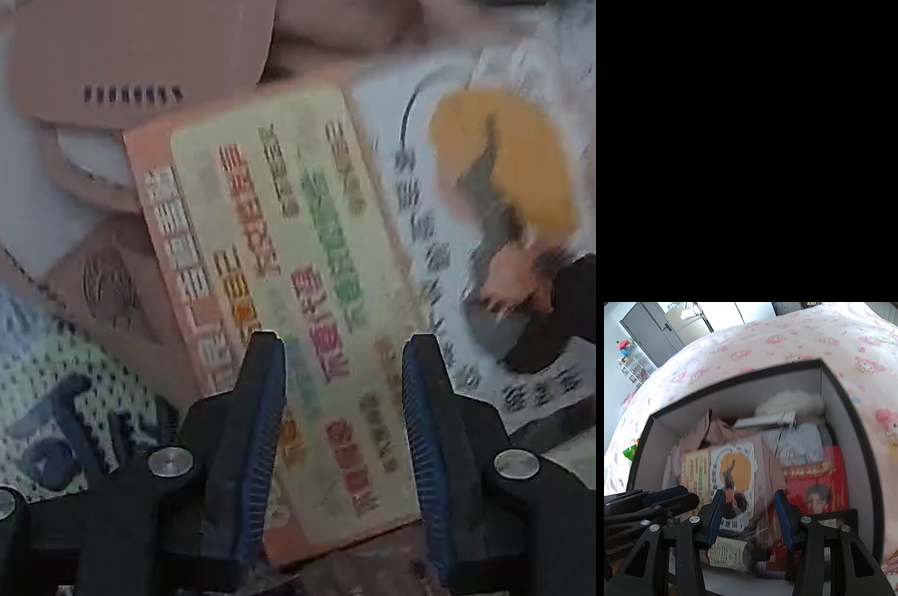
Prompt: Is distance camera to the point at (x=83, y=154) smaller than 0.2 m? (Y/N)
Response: Y

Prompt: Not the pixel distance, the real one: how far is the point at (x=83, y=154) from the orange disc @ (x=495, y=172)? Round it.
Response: 0.10 m

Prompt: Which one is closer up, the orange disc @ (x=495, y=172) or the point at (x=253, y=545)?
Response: the point at (x=253, y=545)

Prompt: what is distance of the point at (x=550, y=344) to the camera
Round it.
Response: 0.14 m

